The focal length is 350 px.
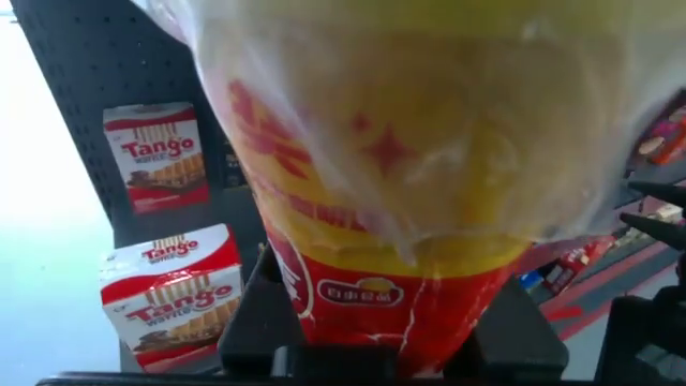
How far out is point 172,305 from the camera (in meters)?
0.290

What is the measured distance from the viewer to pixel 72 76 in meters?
0.434

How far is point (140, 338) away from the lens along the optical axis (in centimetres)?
30.6

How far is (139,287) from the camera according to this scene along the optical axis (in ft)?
0.912

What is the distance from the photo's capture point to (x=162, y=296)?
28.3 centimetres
